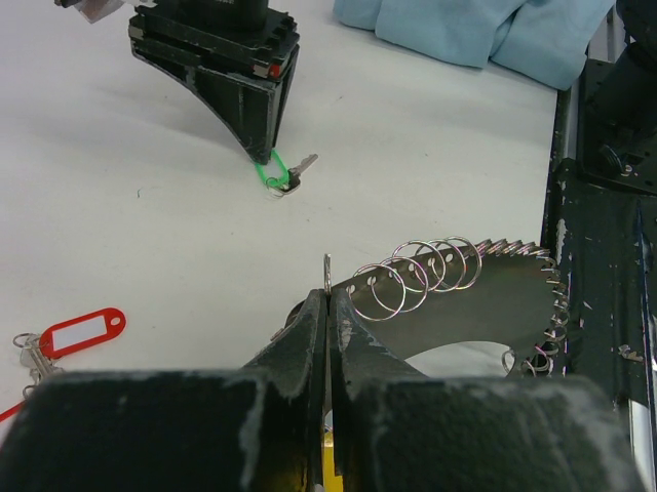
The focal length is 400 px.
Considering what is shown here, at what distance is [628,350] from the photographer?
25.7cm

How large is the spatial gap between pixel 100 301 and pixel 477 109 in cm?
37.1

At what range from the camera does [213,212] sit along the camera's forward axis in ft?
1.012

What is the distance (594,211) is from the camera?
1.062 ft

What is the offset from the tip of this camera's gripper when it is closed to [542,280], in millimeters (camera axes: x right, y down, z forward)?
(102, -2, 42)

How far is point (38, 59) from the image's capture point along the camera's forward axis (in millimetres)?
413

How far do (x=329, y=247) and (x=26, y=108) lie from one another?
32.0cm

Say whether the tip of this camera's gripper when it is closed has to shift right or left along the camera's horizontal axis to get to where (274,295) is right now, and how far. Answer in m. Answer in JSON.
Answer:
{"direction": "left", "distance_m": 0.038}

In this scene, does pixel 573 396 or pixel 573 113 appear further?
pixel 573 113

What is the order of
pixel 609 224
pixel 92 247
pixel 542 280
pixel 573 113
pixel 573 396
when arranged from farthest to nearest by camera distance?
1. pixel 573 113
2. pixel 609 224
3. pixel 92 247
4. pixel 542 280
5. pixel 573 396

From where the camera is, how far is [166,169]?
0.332 m

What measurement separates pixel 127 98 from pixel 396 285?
355mm

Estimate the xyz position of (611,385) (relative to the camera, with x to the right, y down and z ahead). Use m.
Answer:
(0.170, 0.087, 0.243)

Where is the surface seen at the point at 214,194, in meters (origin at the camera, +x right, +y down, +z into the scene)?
(-0.096, -0.041, 0.319)

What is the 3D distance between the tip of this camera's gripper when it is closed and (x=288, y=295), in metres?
0.126

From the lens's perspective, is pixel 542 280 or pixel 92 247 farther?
pixel 92 247

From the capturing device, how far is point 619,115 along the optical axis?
1.177ft

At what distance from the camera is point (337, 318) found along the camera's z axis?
11.0cm

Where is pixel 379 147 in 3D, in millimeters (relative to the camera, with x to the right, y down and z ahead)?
(40, -88, 360)

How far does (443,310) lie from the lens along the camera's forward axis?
170 millimetres

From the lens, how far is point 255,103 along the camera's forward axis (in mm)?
284

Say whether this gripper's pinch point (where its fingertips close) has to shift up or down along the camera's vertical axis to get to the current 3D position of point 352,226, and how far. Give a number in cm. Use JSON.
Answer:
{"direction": "up", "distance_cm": 3.4}

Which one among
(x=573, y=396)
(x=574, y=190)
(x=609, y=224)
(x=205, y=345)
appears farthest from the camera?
(x=574, y=190)

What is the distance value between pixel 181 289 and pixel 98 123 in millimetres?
202

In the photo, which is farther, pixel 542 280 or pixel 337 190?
pixel 337 190

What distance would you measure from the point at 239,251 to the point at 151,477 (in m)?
0.266

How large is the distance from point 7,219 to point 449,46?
0.437 m
